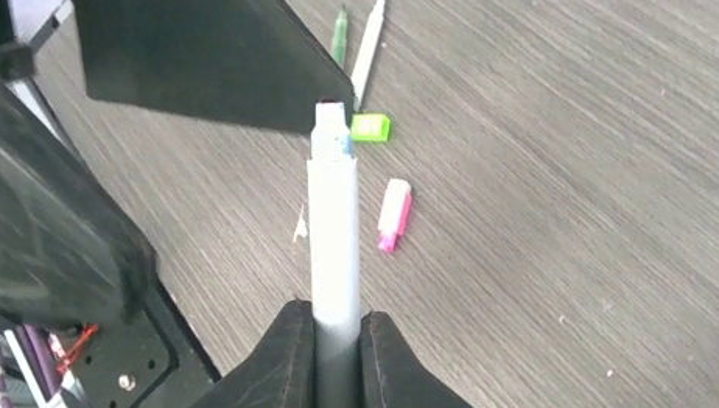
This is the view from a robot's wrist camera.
nearer item, the neon green pen cap at (x=369, y=128) vs the white-barrelled pen at (x=330, y=235) = white-barrelled pen
estimated depth of the pink pen cap at (x=394, y=214) (millimetres) = 386
distance from camera to the surface at (x=126, y=368) (millimetres) = 438
the surface at (x=649, y=193) camera distance (millimetres) = 339
distance from camera to the surface at (x=321, y=168) (millimetres) = 119
nearer of the surface at (x=643, y=393) and the surface at (x=455, y=154) = surface at (x=643, y=393)
estimated depth of the surface at (x=277, y=285) (millimetres) = 417
the surface at (x=500, y=111) depth (millimetres) = 386
